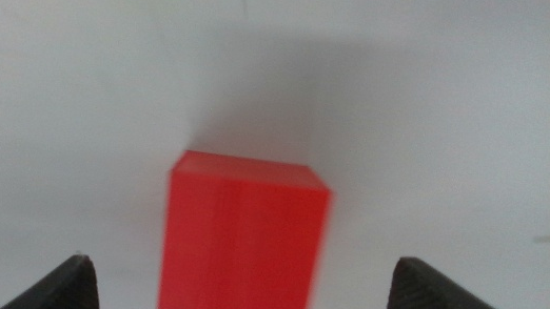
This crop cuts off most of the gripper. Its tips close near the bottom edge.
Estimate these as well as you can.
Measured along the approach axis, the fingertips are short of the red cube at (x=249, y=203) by three centimetres.
